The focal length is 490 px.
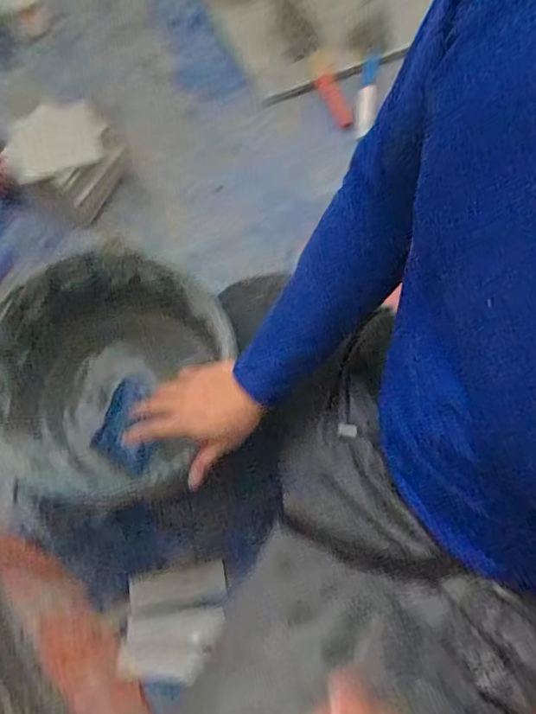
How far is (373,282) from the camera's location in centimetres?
48.2

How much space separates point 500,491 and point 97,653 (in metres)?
0.647

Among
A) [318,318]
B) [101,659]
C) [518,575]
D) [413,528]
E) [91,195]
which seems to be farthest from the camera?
[91,195]

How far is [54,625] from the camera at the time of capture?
732 mm

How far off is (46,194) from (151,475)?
0.579 m

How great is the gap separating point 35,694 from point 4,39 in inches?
50.12

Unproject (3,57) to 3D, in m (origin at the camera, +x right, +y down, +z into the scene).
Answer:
(-0.613, -0.696, 1.146)

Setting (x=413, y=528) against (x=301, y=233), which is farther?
(x=301, y=233)

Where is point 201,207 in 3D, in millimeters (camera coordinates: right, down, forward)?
(-142, -321, 1057)

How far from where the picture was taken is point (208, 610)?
0.784 metres

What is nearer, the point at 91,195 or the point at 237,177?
the point at 91,195

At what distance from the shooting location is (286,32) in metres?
1.244

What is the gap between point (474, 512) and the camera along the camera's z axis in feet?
1.339

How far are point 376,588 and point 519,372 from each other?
0.218 metres

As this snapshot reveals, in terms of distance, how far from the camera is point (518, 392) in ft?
1.393

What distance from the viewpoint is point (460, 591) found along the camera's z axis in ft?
1.260

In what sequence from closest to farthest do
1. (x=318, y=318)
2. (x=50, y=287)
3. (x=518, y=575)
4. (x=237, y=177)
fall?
1. (x=518, y=575)
2. (x=318, y=318)
3. (x=50, y=287)
4. (x=237, y=177)

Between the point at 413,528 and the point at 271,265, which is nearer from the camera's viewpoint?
the point at 413,528

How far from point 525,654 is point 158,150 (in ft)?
3.379

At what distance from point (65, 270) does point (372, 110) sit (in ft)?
2.655

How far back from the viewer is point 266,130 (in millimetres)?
1103

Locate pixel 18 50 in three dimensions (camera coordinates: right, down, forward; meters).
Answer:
(-0.570, -0.700, 1.127)

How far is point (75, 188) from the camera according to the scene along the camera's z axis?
957mm
